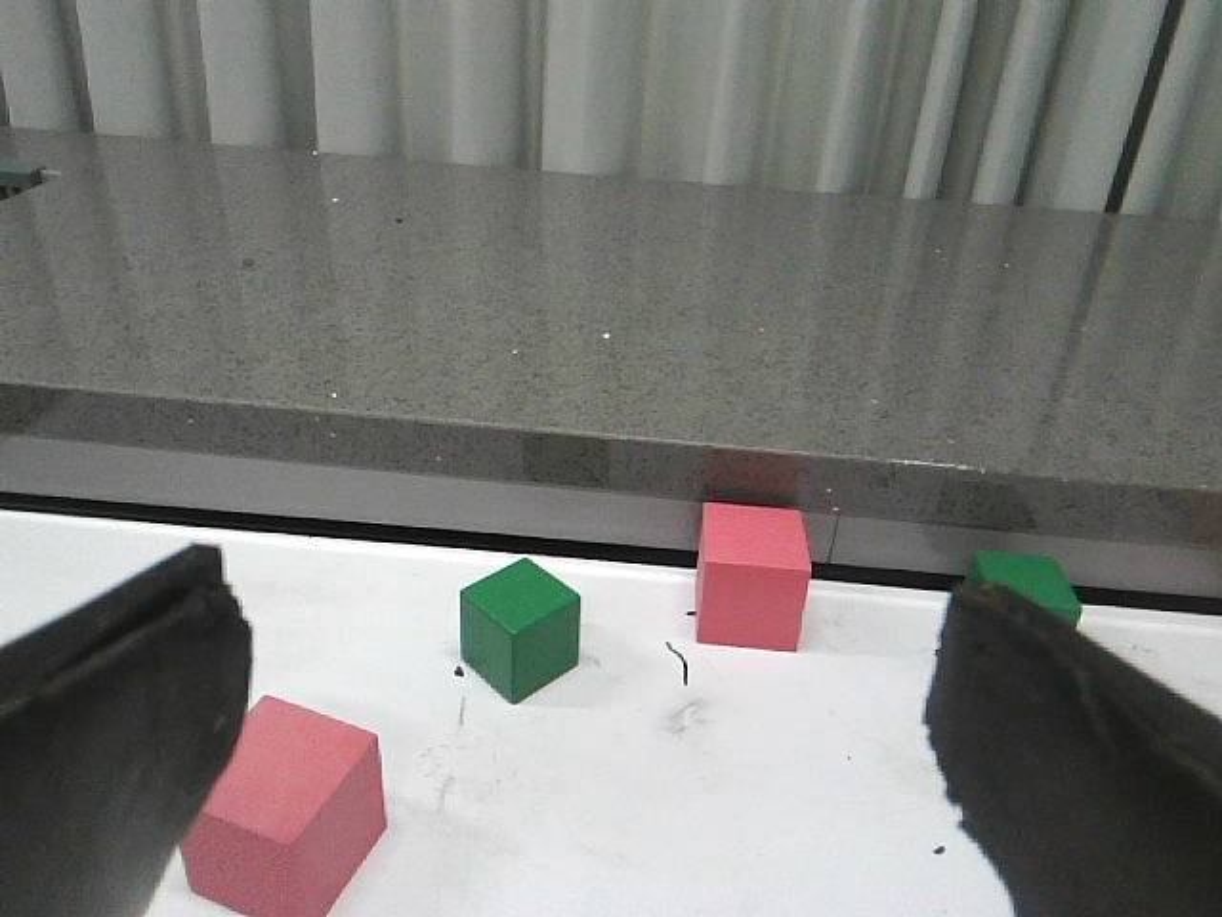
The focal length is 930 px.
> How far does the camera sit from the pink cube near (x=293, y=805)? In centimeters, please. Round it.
37 centimeters.
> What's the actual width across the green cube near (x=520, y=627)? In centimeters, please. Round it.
8 centimeters.
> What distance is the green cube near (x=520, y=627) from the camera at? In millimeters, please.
482 millimeters.
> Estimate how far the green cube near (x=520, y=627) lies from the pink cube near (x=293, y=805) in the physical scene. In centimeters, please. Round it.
14 centimeters.
